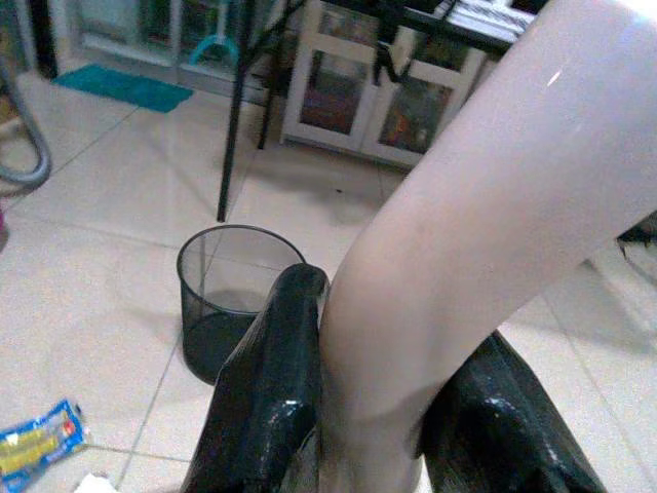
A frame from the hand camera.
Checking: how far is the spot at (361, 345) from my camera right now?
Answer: 6.1 centimeters
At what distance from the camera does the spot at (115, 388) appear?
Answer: 75.1 centimeters
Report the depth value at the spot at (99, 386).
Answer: 74.8 centimeters
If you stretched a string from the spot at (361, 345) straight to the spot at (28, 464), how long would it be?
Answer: 77.6 centimeters
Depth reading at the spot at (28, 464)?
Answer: 61.7 centimeters
